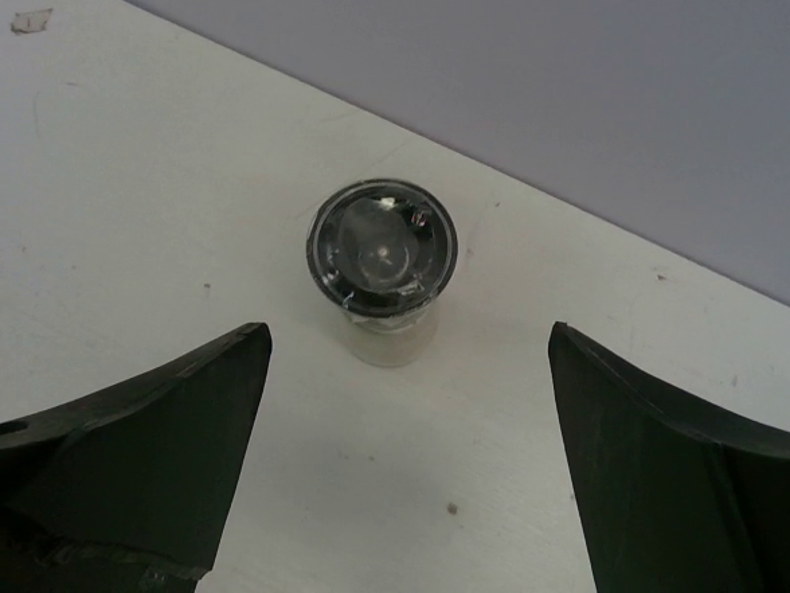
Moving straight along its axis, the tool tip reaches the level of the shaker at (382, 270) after 6 cm.
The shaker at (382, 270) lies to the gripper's left.
